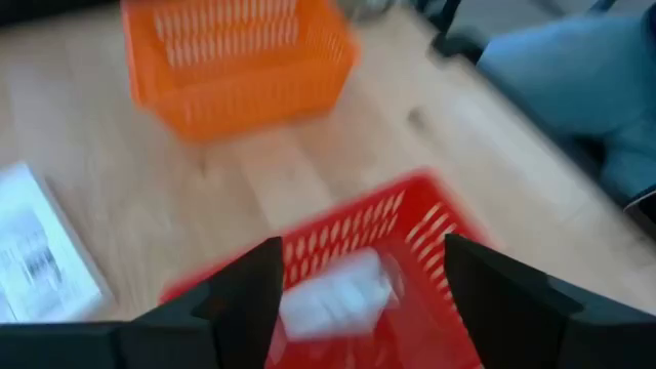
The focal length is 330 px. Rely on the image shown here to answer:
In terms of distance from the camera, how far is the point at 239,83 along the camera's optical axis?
207 millimetres

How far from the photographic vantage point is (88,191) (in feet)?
0.742

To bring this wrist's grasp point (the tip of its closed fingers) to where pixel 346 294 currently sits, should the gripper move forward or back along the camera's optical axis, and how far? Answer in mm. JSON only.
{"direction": "forward", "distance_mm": 78}

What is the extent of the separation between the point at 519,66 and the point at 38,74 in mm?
708

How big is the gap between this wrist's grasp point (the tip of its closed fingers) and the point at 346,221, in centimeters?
7.0

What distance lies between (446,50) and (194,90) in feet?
0.754

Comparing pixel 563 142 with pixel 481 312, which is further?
pixel 563 142

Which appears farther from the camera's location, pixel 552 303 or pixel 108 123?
pixel 108 123

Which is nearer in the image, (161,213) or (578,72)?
(161,213)

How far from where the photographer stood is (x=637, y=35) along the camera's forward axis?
575mm

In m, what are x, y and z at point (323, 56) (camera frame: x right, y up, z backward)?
(-0.006, 0.110, -0.279)

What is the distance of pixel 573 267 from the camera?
218mm

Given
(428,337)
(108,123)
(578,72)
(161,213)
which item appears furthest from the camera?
(578,72)

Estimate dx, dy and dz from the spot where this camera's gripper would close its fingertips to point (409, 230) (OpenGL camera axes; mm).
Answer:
(40, -8, -101)

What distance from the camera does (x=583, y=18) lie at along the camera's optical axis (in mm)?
619

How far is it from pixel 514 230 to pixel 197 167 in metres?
0.228

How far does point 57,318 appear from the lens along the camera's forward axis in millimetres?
174

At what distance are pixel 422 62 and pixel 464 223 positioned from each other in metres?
0.192

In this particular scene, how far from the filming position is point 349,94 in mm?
281

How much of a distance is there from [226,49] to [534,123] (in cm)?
27.1

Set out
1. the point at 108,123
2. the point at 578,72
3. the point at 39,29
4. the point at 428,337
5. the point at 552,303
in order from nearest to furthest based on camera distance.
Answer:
the point at 552,303 < the point at 428,337 < the point at 108,123 < the point at 39,29 < the point at 578,72

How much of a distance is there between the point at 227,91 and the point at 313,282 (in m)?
0.129

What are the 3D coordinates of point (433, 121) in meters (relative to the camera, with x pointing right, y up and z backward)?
(0.084, 0.054, -0.272)

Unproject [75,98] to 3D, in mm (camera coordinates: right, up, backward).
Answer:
(-206, 71, -264)

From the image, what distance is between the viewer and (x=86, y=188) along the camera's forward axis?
0.745ft

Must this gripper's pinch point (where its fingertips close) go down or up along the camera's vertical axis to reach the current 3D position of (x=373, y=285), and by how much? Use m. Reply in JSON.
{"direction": "down", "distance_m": 0.037}

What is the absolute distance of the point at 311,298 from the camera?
0.187 m
